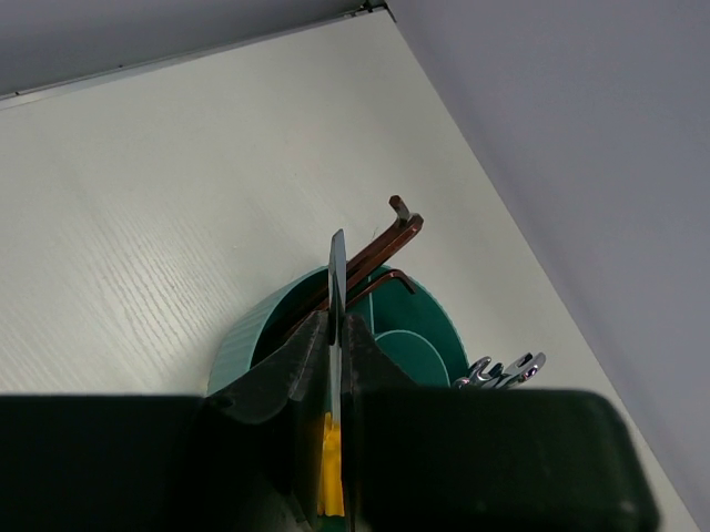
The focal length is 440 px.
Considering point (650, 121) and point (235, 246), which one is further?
point (650, 121)

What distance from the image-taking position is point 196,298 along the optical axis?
0.286 meters

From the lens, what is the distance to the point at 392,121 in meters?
0.431

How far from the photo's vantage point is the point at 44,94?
269mm

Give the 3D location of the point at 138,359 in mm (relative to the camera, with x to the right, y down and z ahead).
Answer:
(-127, 52, 258)

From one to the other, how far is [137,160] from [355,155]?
184 millimetres

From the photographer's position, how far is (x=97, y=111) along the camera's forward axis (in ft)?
0.926

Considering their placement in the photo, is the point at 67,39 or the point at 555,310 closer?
the point at 67,39

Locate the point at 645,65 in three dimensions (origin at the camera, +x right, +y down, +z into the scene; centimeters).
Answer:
(24.9, -17.6, 36.3)

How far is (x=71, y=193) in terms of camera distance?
26.1cm

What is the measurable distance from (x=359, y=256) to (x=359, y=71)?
0.268 m

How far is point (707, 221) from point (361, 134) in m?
0.326

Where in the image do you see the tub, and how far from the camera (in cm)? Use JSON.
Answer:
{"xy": [240, 346], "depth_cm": 22.3}

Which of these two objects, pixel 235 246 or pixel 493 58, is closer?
pixel 235 246

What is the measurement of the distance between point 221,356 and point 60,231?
0.122 metres

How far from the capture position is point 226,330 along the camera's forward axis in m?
0.290

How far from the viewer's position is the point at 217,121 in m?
0.328

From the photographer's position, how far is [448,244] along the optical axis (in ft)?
1.407
